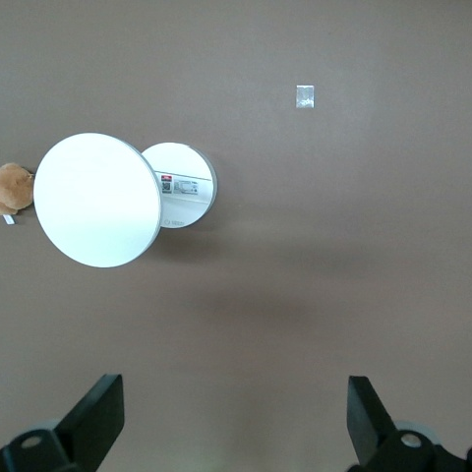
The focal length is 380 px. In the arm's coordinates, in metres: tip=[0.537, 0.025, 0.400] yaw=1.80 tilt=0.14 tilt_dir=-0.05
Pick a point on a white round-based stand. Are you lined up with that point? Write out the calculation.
White round-based stand: pixel (103, 204)
Where the gripper would land: (264, 220)
Gap right in the picture: about -0.130 m
Gap up in the picture: about 0.057 m
Picture right, in the arm's axes = (cos(yaw), sin(yaw)) = (cos(1.80), sin(1.80)) = (-0.227, 0.974)
Picture up, in the arm's axes = (-sin(yaw), cos(yaw)) = (-0.974, -0.227)
Move = gap right * picture right + gap up * picture up = -0.130 * (-0.227, 0.974) + 0.057 * (-0.974, -0.227) = (-0.026, -0.140) m
Target = tip + move = (0.537, 0.025) + (-0.026, -0.140) = (0.511, -0.115) m
Length of the move = sqrt((-0.026)^2 + (-0.140)^2) = 0.142 m
Lined up (within 0.02 m)? 0.142 >= 0.02, so no
